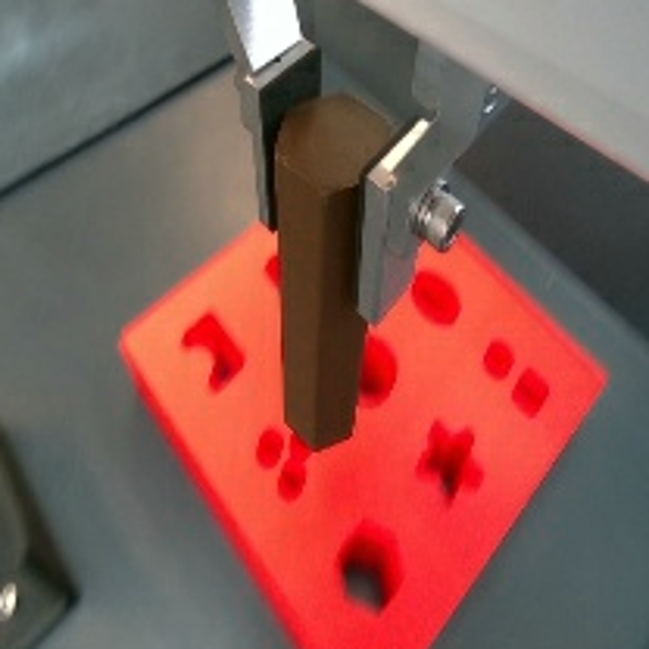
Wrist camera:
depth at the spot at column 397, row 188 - 11.1 centimeters
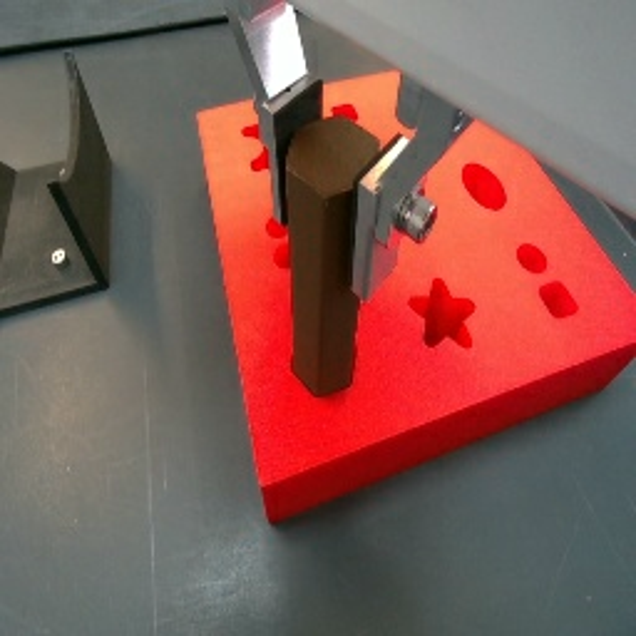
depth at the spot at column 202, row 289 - 28.5 centimeters
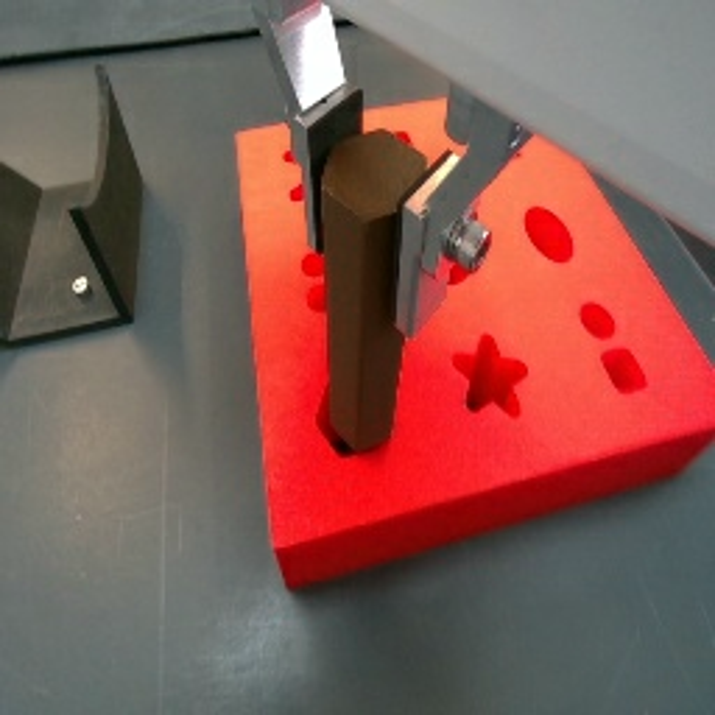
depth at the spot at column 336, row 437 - 24.7 centimeters
